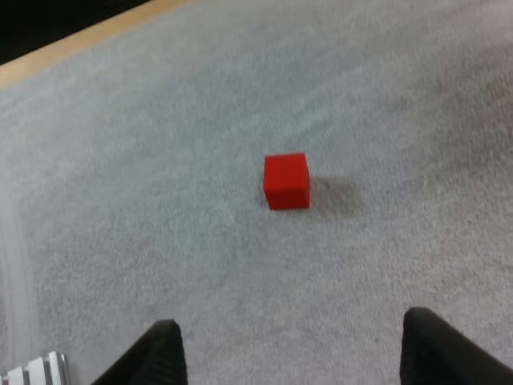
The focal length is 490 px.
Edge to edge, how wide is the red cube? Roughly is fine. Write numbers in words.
four centimetres

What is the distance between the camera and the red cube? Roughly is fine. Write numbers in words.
forty-five centimetres

